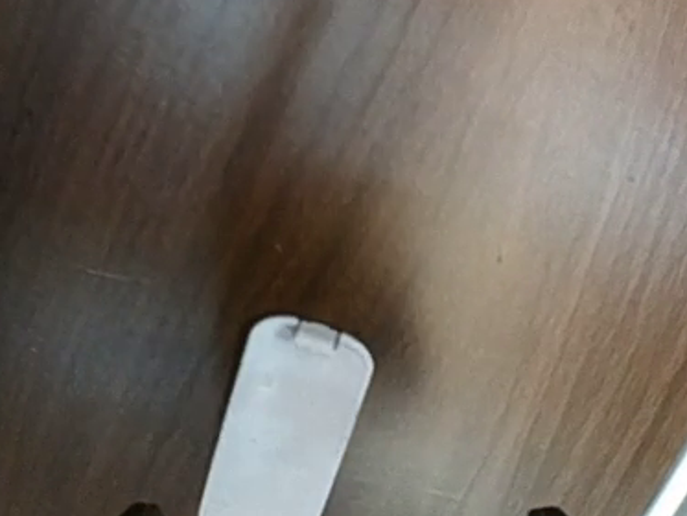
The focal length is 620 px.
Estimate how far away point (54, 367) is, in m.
0.130
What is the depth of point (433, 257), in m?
0.132
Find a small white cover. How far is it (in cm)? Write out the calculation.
Pixel: (304, 376)
Endpoints: (225, 419), (341, 457)
Apparent size = √((341 - 225)² + (457 - 419)²) = 122 px
Physical size ≈ 2.8 cm
Distance = focal length × physical size / apparent size = 620 × 2.8 / 122 = 14.2 cm
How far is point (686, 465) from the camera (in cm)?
14.8
